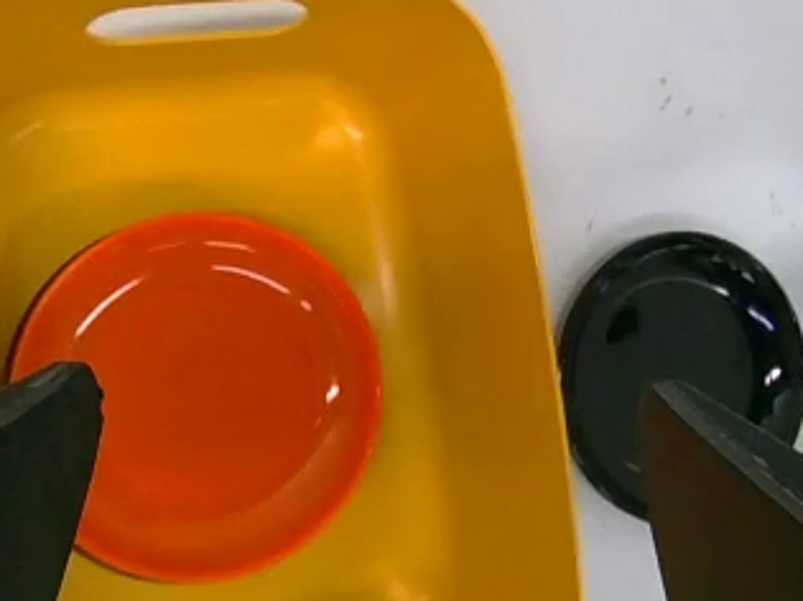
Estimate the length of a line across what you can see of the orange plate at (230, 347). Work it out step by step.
True span ≈ 15.0 cm
Edge pixels: (142, 225), (273, 559)
Span in pixels = √((273 − 142)² + (559 − 225)²) = 359 px
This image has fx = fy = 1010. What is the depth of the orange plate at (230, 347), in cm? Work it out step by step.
Depth = focal length × true span ÷ span in pixels = 1010 × 15.0 ÷ 359 = 42.2 cm
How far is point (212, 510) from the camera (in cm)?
42.3
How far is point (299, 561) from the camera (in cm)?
45.6
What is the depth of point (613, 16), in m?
0.521
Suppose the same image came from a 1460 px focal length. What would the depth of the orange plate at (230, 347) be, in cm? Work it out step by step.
Depth = focal length × true span ÷ span in pixels = 1460 × 15.0 ÷ 359 = 61.0 cm
